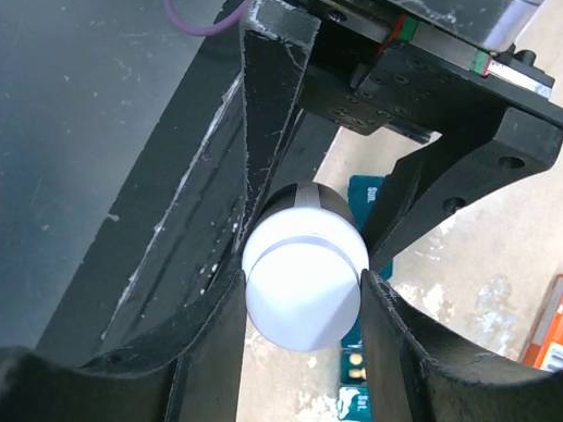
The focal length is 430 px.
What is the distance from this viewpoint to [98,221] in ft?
1.292

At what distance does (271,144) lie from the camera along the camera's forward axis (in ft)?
0.525

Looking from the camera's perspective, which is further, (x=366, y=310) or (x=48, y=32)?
(x=48, y=32)

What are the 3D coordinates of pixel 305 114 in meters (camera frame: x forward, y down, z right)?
(0.393, -0.087, 0.022)

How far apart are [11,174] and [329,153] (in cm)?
29.4

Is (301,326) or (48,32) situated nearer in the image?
(301,326)

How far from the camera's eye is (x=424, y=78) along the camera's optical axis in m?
0.129

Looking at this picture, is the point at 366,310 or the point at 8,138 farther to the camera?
the point at 8,138

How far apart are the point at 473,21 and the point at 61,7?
1.509 feet

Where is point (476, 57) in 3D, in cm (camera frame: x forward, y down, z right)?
(12.0, -4.4, 5.5)

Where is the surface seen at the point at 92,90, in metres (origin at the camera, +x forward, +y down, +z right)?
(0.411, -0.111, -0.175)

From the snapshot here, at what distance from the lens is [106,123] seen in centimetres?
40.5

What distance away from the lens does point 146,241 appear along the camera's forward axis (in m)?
0.386

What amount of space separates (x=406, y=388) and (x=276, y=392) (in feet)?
1.053

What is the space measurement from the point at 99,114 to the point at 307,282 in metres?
0.340

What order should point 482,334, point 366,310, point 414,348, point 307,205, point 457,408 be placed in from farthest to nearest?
point 482,334 > point 307,205 > point 366,310 > point 414,348 > point 457,408

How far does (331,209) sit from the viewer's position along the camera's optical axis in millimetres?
165

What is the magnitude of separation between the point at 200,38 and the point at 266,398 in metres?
0.330

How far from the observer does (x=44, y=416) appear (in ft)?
0.120

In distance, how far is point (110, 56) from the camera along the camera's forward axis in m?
0.414

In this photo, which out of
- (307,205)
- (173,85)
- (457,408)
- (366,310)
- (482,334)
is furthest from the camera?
(173,85)

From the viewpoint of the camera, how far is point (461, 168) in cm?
14.0

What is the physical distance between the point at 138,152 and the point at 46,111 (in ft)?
0.328
